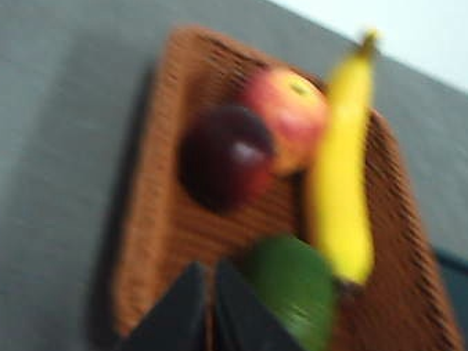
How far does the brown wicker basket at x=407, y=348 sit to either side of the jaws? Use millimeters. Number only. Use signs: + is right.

109

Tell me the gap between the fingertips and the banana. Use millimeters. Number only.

323

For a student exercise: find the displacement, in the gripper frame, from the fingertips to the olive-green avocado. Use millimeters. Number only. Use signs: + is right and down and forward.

[41, 114, 162]

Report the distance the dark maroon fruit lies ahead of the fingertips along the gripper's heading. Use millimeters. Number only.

241

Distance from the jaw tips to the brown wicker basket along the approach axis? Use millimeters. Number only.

182

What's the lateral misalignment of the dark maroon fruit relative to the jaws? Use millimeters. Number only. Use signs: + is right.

8

